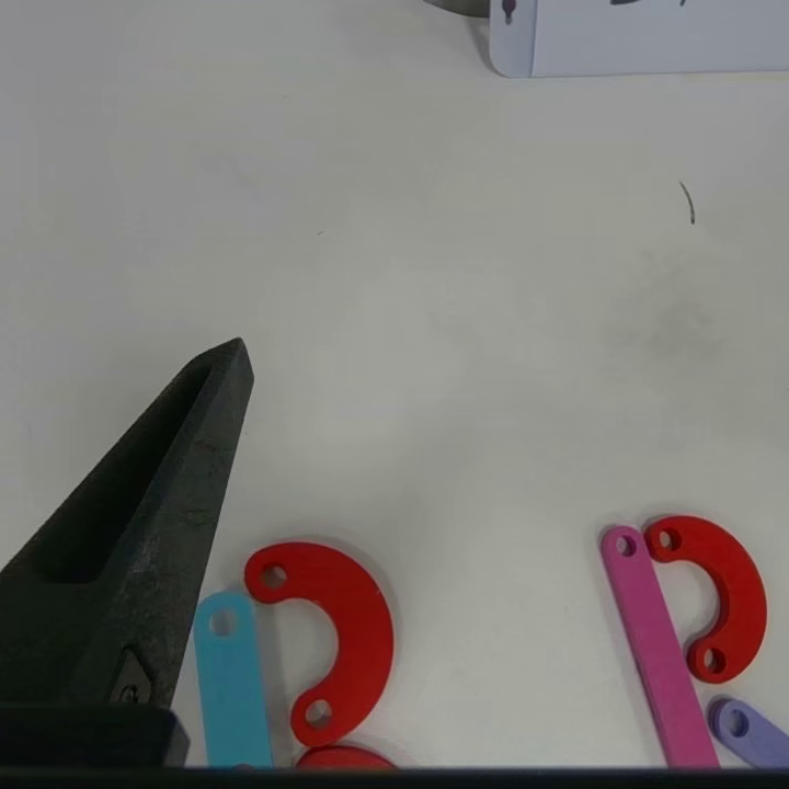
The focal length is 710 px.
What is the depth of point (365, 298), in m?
0.314
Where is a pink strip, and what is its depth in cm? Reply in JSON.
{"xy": [682, 727], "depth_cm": 27.0}
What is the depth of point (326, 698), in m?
0.246
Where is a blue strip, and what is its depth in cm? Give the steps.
Pixel: (229, 659)
Edge pixels: (200, 684), (261, 677)
Size in pixels = sqrt((261 - 200)**2 + (684 - 677)**2) = 61 px
Real size ~ 2.0 cm
Distance = focal length * real size / size in pixels = 710 * 2.0 / 61 = 23.3 cm
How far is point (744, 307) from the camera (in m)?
0.360
